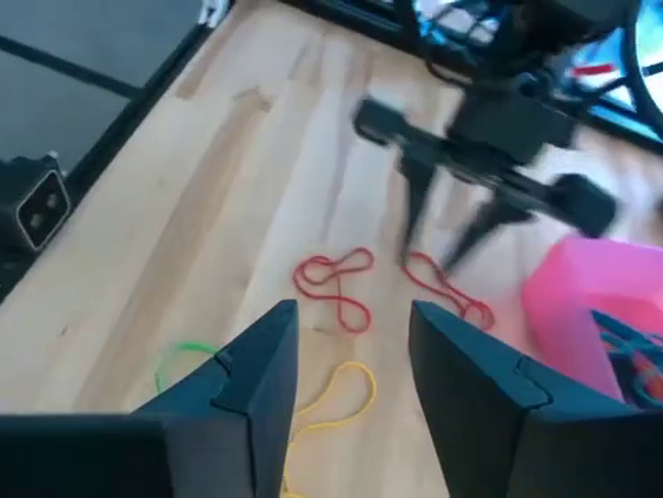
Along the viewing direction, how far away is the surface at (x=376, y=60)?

22.1 inches

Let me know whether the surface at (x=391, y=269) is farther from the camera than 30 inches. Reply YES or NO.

NO

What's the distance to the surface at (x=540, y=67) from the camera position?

11.3 inches

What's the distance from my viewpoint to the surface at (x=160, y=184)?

14.3 inches

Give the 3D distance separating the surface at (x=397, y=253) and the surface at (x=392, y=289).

1.5 inches

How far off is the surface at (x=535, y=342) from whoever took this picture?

15.1 inches

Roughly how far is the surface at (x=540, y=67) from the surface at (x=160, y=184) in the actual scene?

11.4 inches

